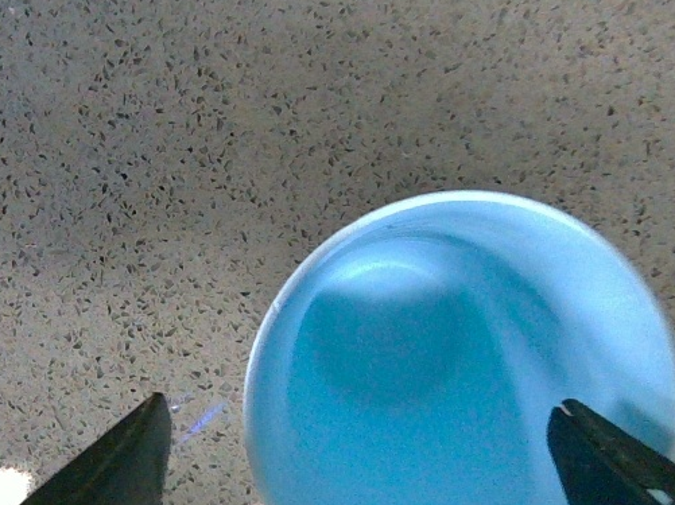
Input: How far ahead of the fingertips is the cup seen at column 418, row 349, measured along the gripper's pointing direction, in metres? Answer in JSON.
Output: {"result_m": 0.066}
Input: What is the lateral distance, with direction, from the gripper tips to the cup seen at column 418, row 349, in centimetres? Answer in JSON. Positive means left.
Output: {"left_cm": -2.7}
